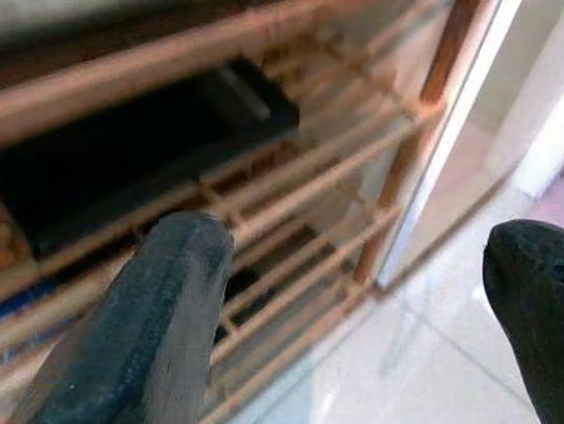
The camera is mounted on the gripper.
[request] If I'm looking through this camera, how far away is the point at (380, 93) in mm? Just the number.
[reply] 560
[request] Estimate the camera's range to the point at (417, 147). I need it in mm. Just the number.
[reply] 619
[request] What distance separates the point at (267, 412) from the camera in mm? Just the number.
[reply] 778
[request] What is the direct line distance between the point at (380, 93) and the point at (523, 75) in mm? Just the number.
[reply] 244
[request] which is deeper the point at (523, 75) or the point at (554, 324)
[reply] point at (523, 75)
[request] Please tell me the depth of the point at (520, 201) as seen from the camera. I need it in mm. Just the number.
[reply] 1105
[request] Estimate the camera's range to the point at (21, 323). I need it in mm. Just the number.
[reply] 343
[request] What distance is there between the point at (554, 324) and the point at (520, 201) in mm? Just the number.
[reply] 1148
